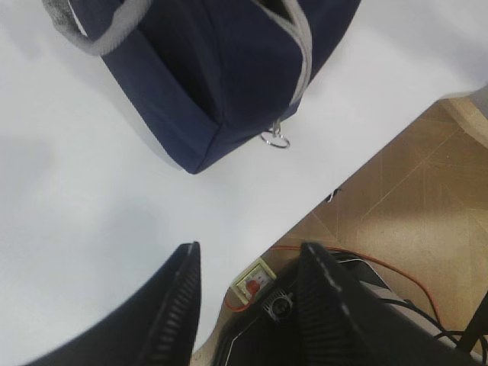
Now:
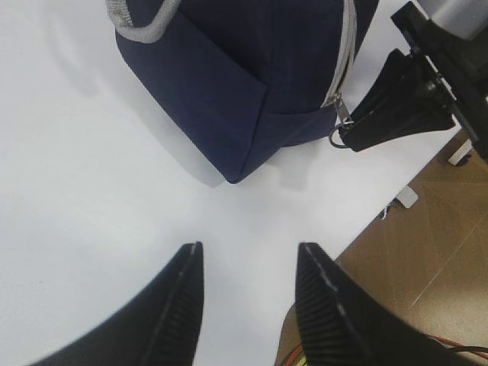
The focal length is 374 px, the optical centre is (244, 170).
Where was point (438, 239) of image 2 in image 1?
[384, 172]
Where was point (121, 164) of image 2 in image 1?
[75, 133]
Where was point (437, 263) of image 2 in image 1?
[379, 193]
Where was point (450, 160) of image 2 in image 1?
hidden
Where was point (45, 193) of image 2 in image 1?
out of view
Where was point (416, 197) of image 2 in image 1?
hidden
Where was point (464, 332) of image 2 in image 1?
[391, 253]
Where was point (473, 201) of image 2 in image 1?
[424, 138]
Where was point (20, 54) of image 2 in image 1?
out of view
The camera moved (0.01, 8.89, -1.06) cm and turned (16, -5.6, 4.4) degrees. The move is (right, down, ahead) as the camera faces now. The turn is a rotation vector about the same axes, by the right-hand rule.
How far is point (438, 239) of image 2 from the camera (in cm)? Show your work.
Same point in image 1: (384, 172)
Lens distortion: small
Corrected for the turn = (384, 172) rotated by (-16, 5.6, -4.4) degrees = (438, 268)
Shift in y = 268 - 239 = 29 px
Pixels from centre = 268 - 170 = 98 px
Depth = (focal length · move down - pixels from centre · move ahead) / shift = (374 · 8.89 - 98 · (-1.06)) / 29 = (3324.86 - (-103.88)) / 29 = 3428.74 / 29 = 118.2 cm
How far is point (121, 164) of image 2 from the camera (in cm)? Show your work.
Same point in image 1: (75, 133)
Lens distortion: small
Corrected for the turn = (75, 133) rotated by (-16, 5.6, -4.4) degrees = (117, 249)
Shift in y = 249 - 164 = 85 px
Pixels from centre = 249 - 170 = 79 px
Depth = (focal length · move down - pixels from centre · move ahead) / shift = (374 · 8.89 - 79 · (-1.06)) / 85 = (3324.86 - (-83.74)) / 85 = 3408.6 / 85 = 40.1 cm
